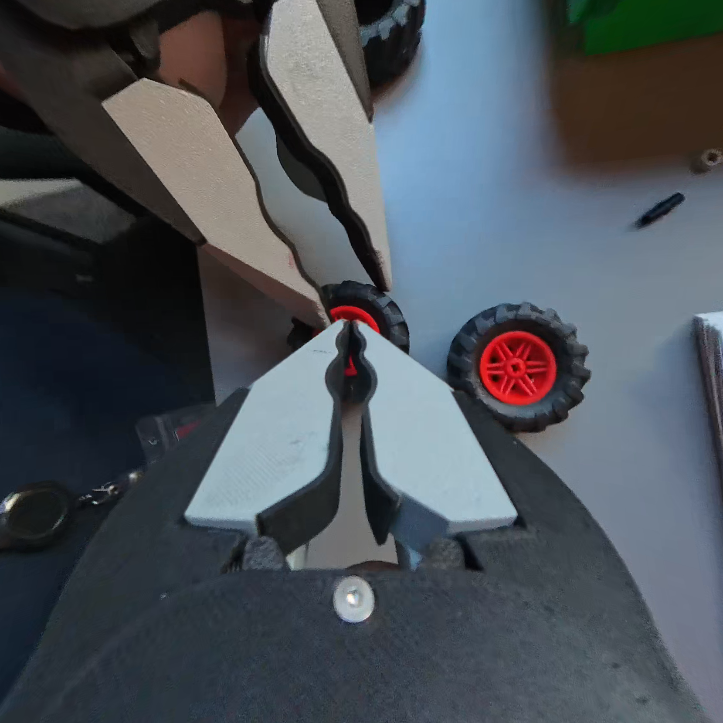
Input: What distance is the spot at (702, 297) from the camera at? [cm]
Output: approximately 16.3cm
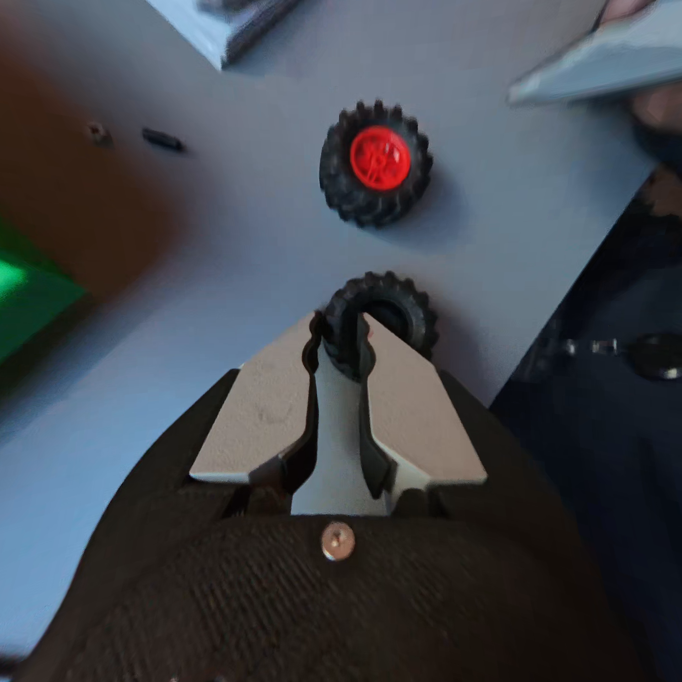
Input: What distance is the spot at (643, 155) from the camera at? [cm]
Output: approximately 20.4cm
